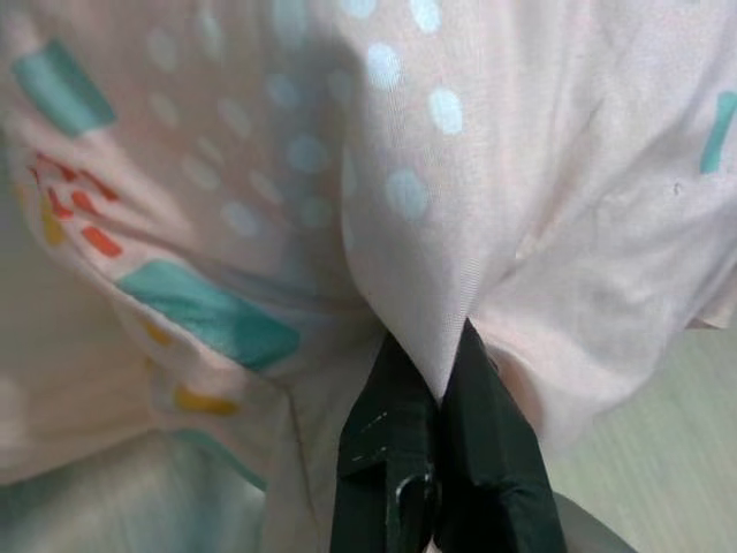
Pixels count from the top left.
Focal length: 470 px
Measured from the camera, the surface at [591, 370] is 129 millimetres away.
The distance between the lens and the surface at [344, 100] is 66 millimetres.
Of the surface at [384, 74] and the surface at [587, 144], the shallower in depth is the surface at [384, 74].
